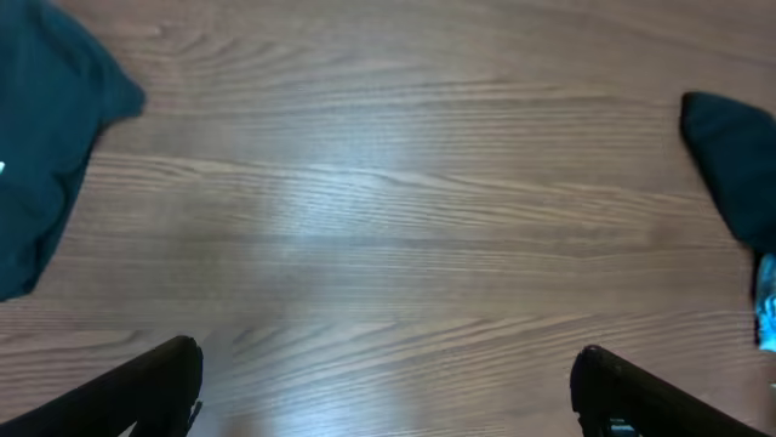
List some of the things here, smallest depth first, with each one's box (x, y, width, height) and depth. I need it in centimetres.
- dark teal cloth: [0, 0, 144, 300], 31.4 cm
- dark teal cloth: [680, 92, 96, 162], 53.1 cm

